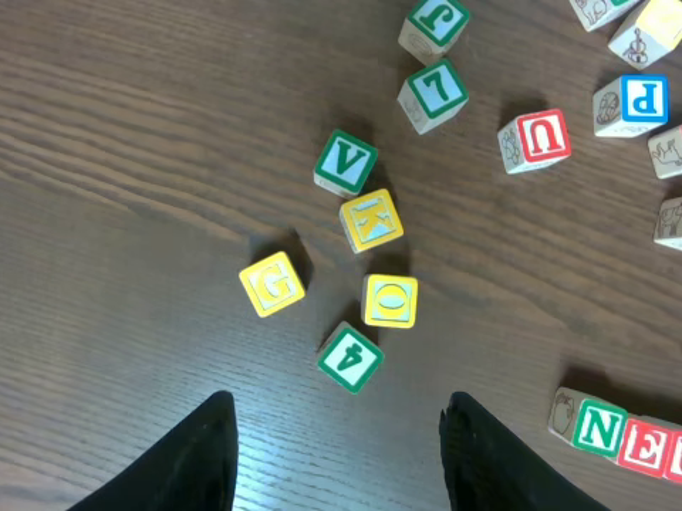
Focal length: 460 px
Pointing the fingers straight at the blue-rimmed cube at (634,100) calls for a shift of seven inches right and one inch up.
Only counting the approach direction, the blue-rimmed cube at (634,100) is forward of the fingertip plane by nine inches.
The axial distance from the jaws to the green-faced cube at (347,162) is eight inches.
